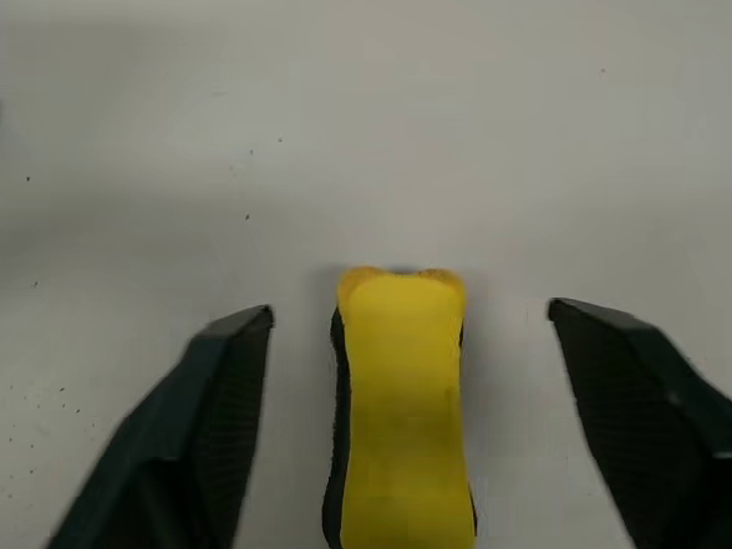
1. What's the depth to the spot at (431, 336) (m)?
0.133 m
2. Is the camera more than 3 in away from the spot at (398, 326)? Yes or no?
yes
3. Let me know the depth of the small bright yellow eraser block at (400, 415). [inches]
4.9 in
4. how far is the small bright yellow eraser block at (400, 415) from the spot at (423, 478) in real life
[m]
0.016 m
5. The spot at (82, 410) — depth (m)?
0.133 m
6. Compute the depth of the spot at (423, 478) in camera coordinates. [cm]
11.8 cm
